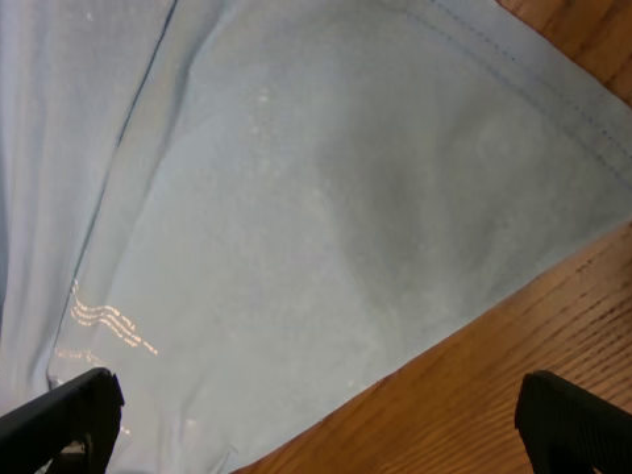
hand-cam up/down offset from the gripper's centerline to the cloth at [245, 186] - 1.2 centimetres up
left/right shift for the cloth at [245, 186] - 3.3 centimetres left
remaining stroke from the fingertips to the cloth at [245, 186] - 11.0 centimetres
